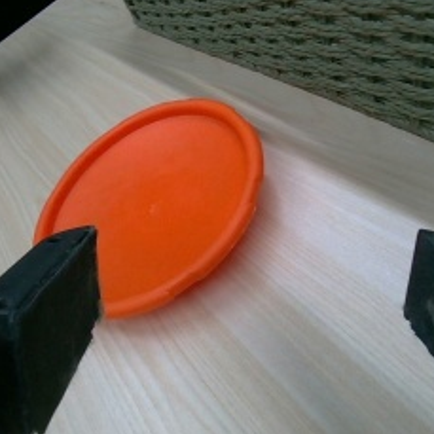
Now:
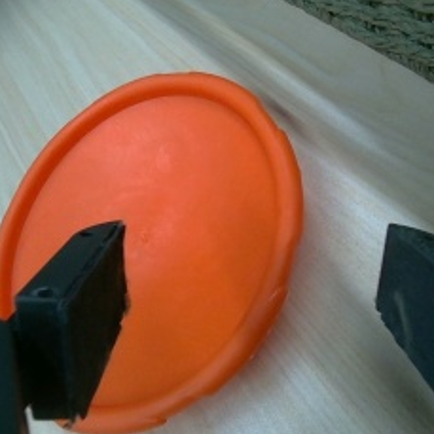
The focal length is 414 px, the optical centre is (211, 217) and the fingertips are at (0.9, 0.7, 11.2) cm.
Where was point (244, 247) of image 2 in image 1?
[227, 199]
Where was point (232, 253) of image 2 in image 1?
[218, 204]
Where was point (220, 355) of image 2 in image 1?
[207, 251]
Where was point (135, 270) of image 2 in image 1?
[144, 230]
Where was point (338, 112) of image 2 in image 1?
[287, 125]
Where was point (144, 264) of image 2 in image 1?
[151, 225]
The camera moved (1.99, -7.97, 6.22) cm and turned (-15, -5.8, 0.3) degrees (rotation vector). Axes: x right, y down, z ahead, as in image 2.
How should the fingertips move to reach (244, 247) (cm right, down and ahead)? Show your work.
Same point in image 1: (227, 199)
Lens distortion: small
Corrected for the turn = (227, 199) rotated by (15, 5.8, -0.3) degrees = (271, 86)
Parallax in y = 86 - 247 = -161 px
Pixels from centre = 86 - 217 = -131 px
Depth = (focal length * move down - pixels from centre * move ahead) / parallax = (414 * (-7.97) - (-131) * 6.22) / (-161) = (-3299.58 - (-814.82)) / (-161) = -2484.76 / (-161) = 15.4 cm
Right of the camera = (x - centre x) * depth / focal length = (244 - 211) * 15.4 / 414 = 1.2 cm
Down from the camera = (y - centre y) * depth / focal length = (247 - 217) * 15.4 / 414 = 1.1 cm
From the fingertips = (right, down, depth) - fingertips = (1.2, 1.1, 15.4) - (0.9, 0.7, 11.2) = (0.3, 0.4, 4.2) cm
Between the fingers? no
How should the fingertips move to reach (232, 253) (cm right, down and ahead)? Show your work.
Same point in image 1: (218, 204)
Lens distortion: small
Corrected for the turn = (218, 204) rotated by (15, 5.8, -0.3) degrees = (261, 91)
Parallax in y = 91 - 253 = -162 px
Pixels from centre = 91 - 217 = -126 px
Depth = (focal length * move down - pixels from centre * move ahead) / parallax = (414 * (-7.97) - (-126) * 6.22) / (-162) = (-3299.58 - (-783.72)) / (-162) = -2515.86 / (-162) = 15.5 cm
Right of the camera = (x - centre x) * depth / focal length = (232 - 211) * 15.5 / 414 = 0.8 cm
Down from the camera = (y - centre y) * depth / focal length = (253 - 217) * 15.5 / 414 = 1.3 cm
From the fingertips = (right, down, depth) - fingertips = (0.8, 1.3, 15.5) - (0.9, 0.7, 11.2) = (-0.1, 0.6, 4.3) cm
Between the fingers? no
